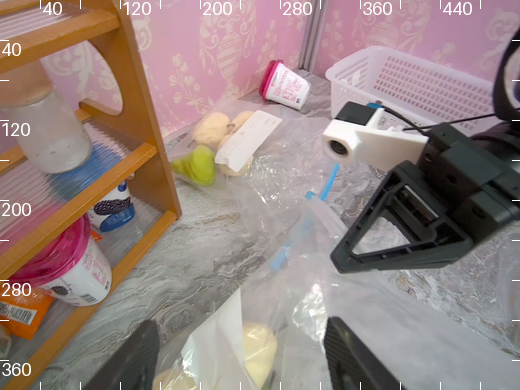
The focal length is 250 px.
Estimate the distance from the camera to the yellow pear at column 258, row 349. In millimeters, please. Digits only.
258
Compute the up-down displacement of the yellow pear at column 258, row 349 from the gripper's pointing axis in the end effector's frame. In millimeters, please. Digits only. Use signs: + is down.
+167
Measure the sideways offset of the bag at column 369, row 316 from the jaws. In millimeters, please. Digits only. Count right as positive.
+174
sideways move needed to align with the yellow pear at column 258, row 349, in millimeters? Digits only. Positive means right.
+17
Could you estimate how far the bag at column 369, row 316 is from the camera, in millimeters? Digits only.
340
